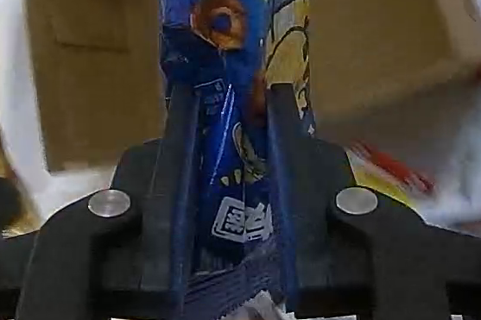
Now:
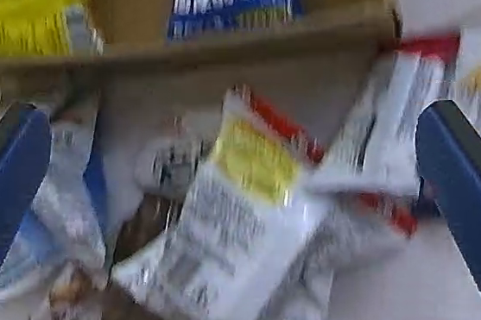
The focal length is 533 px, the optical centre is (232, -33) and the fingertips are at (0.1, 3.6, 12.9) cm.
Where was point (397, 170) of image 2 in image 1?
out of view
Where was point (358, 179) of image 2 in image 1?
[468, 208]
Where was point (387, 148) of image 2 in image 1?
out of view
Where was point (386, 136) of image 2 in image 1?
out of view
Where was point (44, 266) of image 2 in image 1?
[222, 317]
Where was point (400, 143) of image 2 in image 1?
out of view
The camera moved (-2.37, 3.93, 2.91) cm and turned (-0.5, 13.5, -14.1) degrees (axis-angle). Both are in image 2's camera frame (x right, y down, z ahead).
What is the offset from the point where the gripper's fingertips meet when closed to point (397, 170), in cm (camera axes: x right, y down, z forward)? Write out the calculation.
In image 1: out of view, so can't triangulate
Depth ≈ 18.4 cm
Right of the camera ≈ 6.2 cm
Down from the camera ≈ 7.7 cm
From the fingertips = (right, down, depth) − fingertips = (6.2, 7.7, 18.4) − (0.1, 3.6, 12.9) = (6.1, 4.1, 5.5) cm
Would the fingertips close on that exact spot? no
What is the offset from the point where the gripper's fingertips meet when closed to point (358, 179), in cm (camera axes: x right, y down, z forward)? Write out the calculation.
In image 1: (468, 208)
Lens distortion: too large to triangulate
Depth ≈ 18.4 cm
Right of the camera ≈ 4.7 cm
Down from the camera ≈ 7.9 cm
From the fingertips = (right, down, depth) − fingertips = (4.7, 7.9, 18.4) − (0.1, 3.6, 12.9) = (4.6, 4.3, 5.5) cm
Would the fingertips close on that exact spot? no
